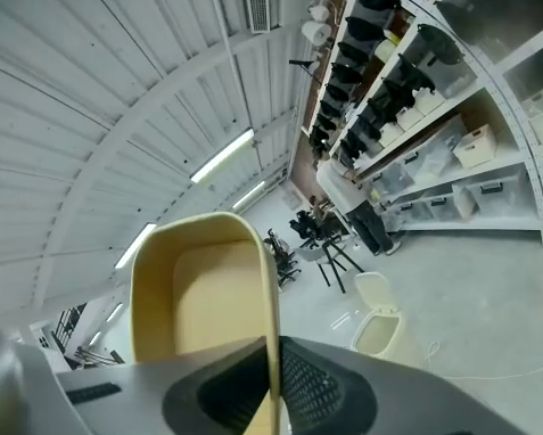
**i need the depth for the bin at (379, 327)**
2.3 ft

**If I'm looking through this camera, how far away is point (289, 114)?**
11.6 ft

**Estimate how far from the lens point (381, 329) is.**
2.3 ft

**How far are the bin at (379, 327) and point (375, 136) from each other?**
4.9 ft

